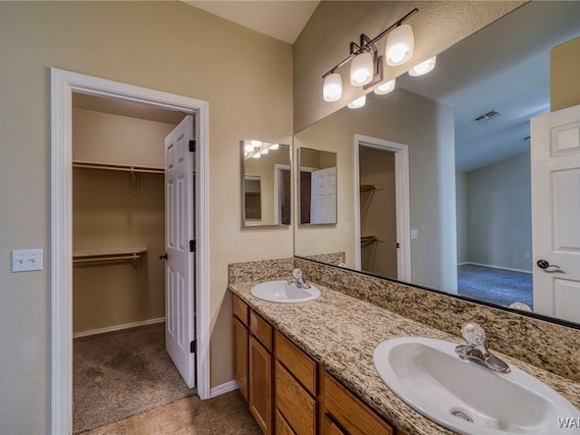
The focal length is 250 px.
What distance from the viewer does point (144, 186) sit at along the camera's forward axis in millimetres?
3139

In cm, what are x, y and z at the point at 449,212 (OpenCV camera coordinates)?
(75, -2, 120)

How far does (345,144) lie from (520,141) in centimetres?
100

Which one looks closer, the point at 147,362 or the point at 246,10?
the point at 246,10

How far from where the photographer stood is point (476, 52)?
1.07 meters

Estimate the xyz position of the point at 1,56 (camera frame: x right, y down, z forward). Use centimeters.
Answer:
(-148, -82, 129)

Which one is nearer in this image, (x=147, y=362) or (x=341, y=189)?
(x=341, y=189)

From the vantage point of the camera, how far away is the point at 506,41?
0.97 m

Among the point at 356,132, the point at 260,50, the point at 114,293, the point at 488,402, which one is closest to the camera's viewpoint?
the point at 488,402

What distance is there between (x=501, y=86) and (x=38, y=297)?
7.91ft

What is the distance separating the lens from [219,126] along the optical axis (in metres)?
1.89

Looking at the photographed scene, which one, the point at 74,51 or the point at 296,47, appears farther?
the point at 296,47

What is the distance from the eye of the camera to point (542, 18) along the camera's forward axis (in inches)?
34.7

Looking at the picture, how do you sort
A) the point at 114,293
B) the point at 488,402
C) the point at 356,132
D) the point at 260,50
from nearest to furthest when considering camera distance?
the point at 488,402 < the point at 356,132 < the point at 260,50 < the point at 114,293

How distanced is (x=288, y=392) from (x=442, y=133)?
1.42 metres

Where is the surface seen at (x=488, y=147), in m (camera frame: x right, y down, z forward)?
(0.83, -0.30, 1.07)

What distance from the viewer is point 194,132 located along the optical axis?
190cm

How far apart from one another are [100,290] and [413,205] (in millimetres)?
3367

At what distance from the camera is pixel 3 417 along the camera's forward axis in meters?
1.29

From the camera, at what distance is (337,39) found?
5.77ft

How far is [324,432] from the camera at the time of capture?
37.4 inches

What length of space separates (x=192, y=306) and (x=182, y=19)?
2046 mm

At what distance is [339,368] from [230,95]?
1903mm
